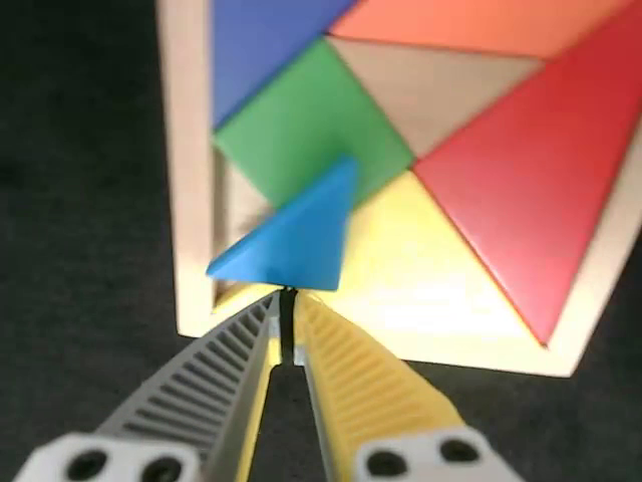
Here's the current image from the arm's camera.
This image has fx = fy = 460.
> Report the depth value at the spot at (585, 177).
114 mm.
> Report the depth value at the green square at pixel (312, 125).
111 mm.
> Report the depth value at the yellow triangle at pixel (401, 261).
127 mm.
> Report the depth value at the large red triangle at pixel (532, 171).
114 mm.
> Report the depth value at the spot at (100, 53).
110 mm.
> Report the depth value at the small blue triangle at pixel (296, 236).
114 mm.
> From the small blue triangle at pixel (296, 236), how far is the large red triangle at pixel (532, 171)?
61 mm.
